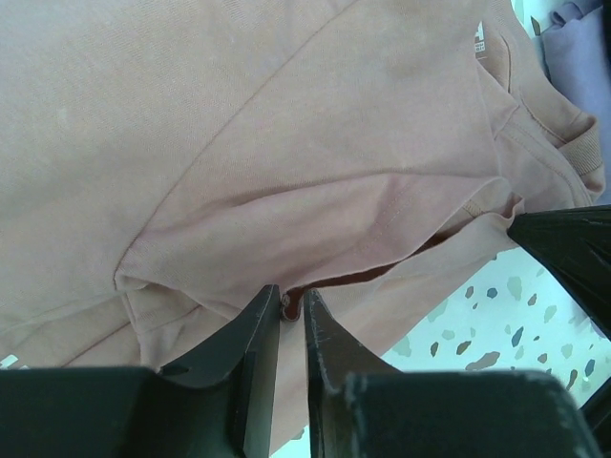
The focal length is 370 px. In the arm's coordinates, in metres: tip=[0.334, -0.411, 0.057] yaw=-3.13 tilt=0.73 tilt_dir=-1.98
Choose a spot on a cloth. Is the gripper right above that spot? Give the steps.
Cloth: at (206, 152)
Going straight down, the gripper lands at: (277, 278)
Gap right in the picture ≈ -0.028 m
Gap up in the picture ≈ 0.055 m
Picture right, in the arm's axes = (cos(yaw), sin(yaw)) = (cos(-3.13), sin(-3.13)) = (-1.000, -0.012)
Picture up, in the arm's axes = (-sin(yaw), cos(yaw)) = (0.012, -1.000)
Move = gap right · picture right + gap up · picture up = -0.028 · (-1.000, -0.012) + 0.055 · (0.012, -1.000) = (0.029, -0.055) m
Target = tip + move = (0.334, -0.411) + (0.029, -0.055) = (0.363, -0.466) m
Distance to move = √(0.029² + (-0.055)²) = 0.062 m
Lined up (within 0.02 m)? 0.062 ≥ 0.02, so no
